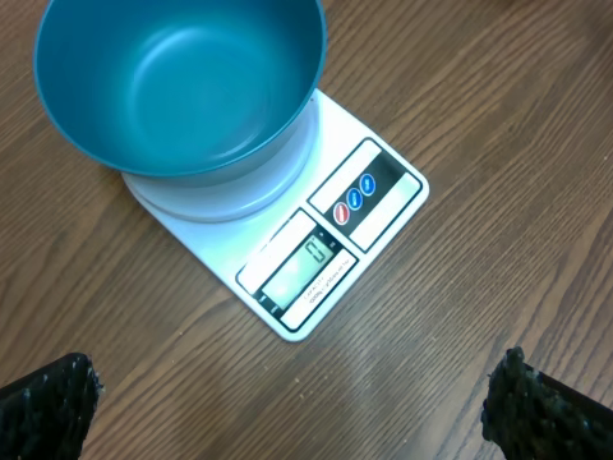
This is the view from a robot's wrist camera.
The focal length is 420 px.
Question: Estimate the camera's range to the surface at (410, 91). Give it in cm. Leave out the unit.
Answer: 33.6

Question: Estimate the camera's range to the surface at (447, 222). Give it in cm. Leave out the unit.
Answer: 30.7

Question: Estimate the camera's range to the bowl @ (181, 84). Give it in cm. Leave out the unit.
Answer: 29.1

